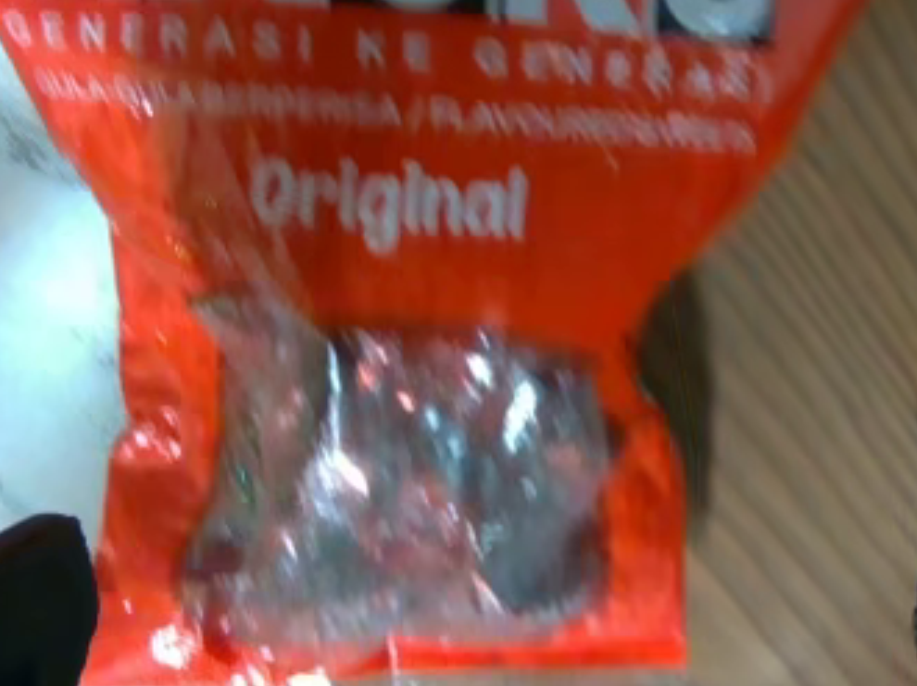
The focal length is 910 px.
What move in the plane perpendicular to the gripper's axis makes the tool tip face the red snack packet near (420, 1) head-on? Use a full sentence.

The planar move that aligns the end effector with the red snack packet near (420, 1) is 0.3 inches left and 2.1 inches up.

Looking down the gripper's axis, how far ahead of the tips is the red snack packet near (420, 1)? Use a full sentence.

The fingertips would come level with the red snack packet near (420, 1) after a forward move of 1.1 inches.

